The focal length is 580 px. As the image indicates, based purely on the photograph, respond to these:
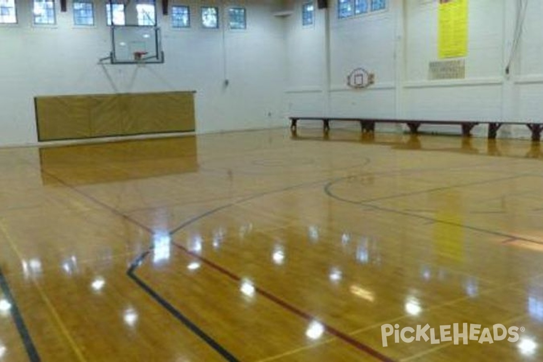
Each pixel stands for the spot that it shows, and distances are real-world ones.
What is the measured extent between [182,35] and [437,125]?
9.80 metres

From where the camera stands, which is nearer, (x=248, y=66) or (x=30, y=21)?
(x=30, y=21)

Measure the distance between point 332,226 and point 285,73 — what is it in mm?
18601

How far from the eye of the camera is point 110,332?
3.45 meters

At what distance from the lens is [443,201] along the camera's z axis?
23.3ft

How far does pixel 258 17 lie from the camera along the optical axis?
23016 mm

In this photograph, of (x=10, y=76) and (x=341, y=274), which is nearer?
(x=341, y=274)

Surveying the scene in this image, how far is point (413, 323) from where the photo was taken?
11.2ft

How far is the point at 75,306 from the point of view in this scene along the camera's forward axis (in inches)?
155

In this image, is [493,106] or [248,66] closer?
[493,106]

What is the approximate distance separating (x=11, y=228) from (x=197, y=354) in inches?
168

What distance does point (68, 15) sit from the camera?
19125mm

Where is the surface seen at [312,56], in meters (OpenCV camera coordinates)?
(1.59, -4.83, 22.48)

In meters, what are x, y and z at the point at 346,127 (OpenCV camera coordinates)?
(2.75, -1.96, 21.20)

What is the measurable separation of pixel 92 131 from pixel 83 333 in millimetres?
17380

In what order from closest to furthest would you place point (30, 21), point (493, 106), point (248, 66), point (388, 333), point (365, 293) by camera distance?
point (388, 333) < point (365, 293) < point (493, 106) < point (30, 21) < point (248, 66)

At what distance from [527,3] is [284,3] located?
11179mm

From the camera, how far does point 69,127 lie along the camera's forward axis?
1952cm

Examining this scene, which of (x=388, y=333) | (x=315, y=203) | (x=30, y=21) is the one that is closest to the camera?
(x=388, y=333)

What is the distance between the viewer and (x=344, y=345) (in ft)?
10.4

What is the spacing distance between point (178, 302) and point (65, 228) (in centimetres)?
298

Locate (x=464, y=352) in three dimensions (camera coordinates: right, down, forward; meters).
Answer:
(1.01, 0.89, 3.02)

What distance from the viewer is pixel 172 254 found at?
518 centimetres
